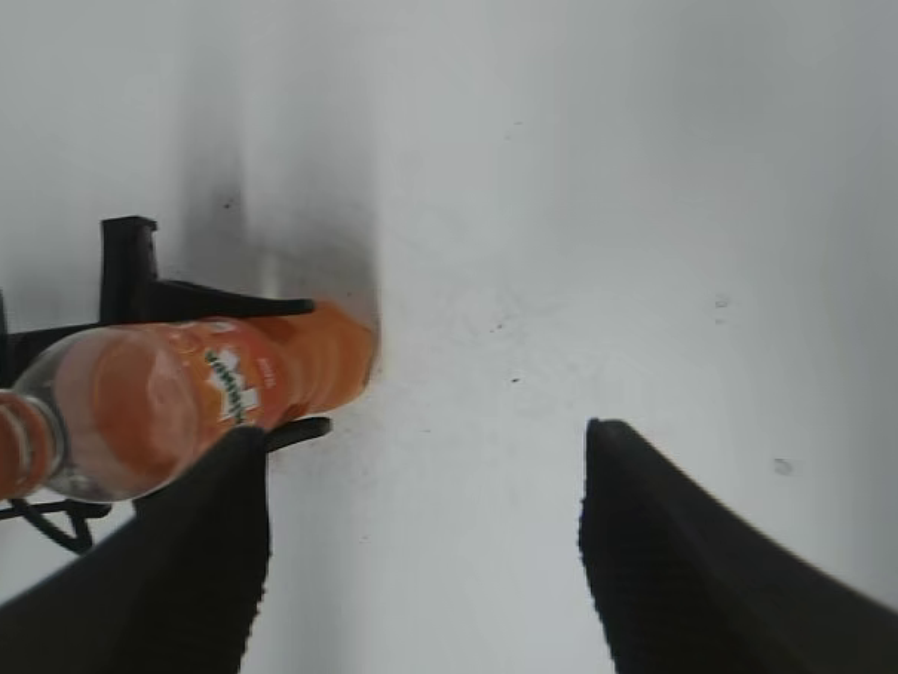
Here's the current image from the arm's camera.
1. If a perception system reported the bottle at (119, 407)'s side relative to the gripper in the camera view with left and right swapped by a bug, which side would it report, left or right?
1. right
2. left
1
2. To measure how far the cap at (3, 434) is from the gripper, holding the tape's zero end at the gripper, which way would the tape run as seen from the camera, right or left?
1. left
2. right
1
